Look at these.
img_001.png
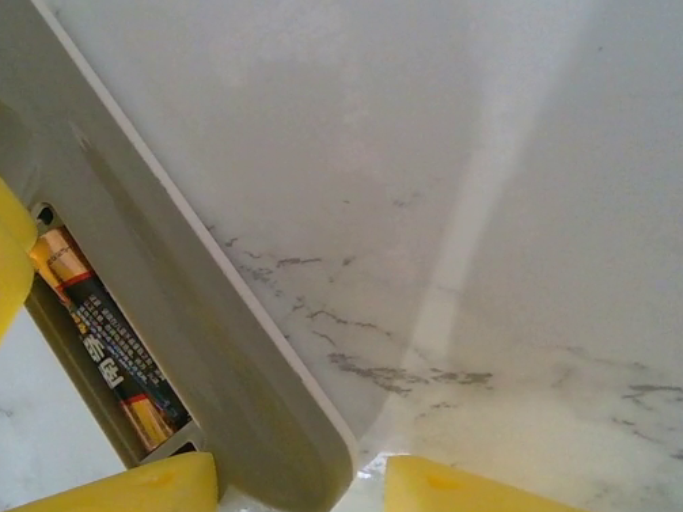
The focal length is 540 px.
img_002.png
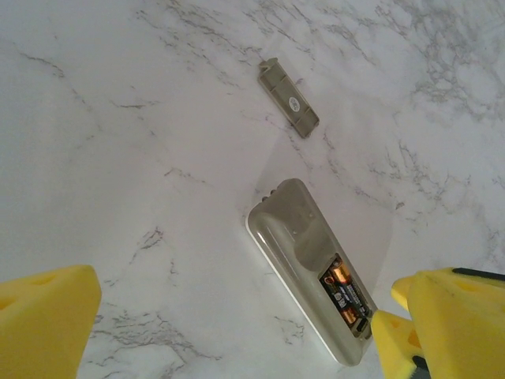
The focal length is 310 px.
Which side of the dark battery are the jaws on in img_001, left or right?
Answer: Right
